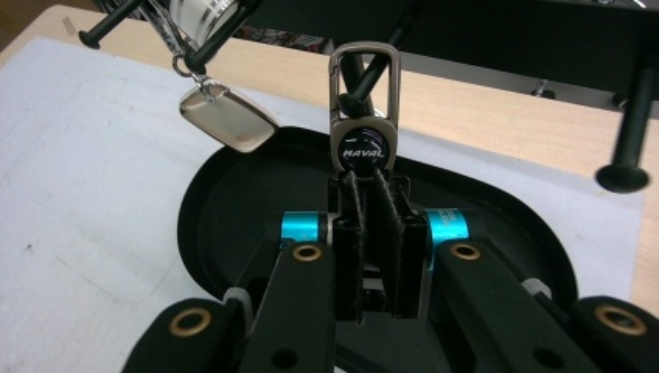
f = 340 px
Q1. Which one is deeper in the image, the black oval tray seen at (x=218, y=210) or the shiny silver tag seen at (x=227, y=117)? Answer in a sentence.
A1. The farther one is the black oval tray.

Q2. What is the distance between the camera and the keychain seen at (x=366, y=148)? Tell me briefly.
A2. Looks like 118 millimetres.

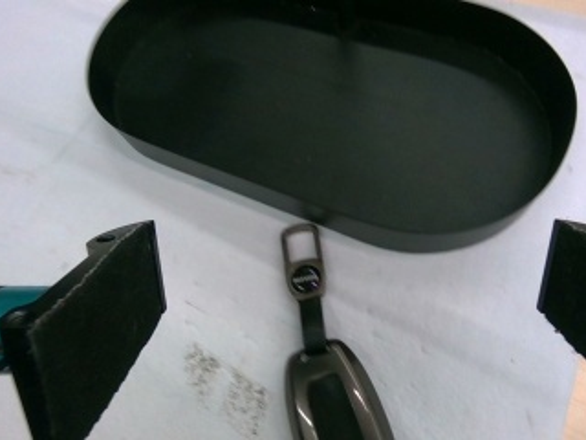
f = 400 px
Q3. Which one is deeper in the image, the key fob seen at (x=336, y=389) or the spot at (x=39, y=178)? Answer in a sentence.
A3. The farther one is the spot at (x=39, y=178).

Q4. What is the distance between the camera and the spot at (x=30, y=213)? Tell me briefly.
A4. Looks like 262 millimetres.

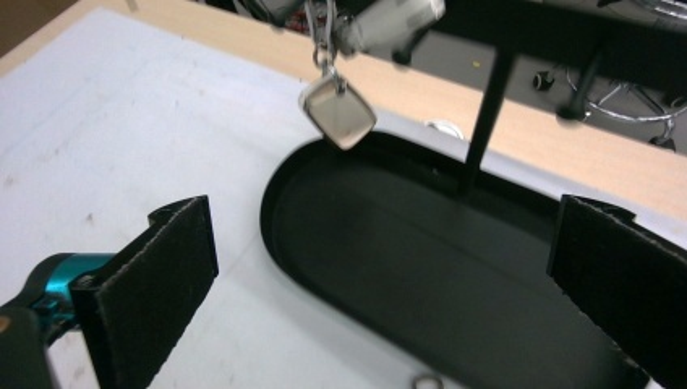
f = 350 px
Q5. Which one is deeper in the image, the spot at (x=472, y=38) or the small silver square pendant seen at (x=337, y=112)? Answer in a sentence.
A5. The farther one is the small silver square pendant seen at (x=337, y=112).

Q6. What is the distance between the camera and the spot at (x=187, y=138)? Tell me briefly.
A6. Looks like 382 millimetres.

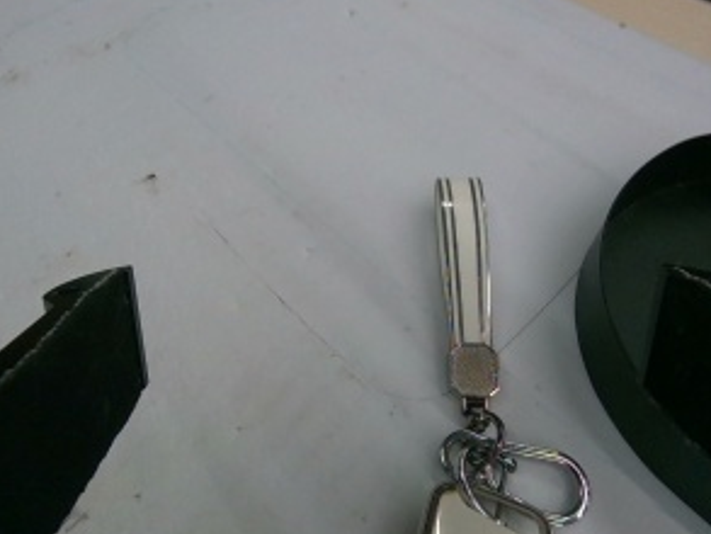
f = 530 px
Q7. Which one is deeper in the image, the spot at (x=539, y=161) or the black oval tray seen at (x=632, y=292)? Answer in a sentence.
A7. The farther one is the spot at (x=539, y=161).

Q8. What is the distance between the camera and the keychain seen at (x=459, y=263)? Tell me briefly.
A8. Looks like 202 millimetres.

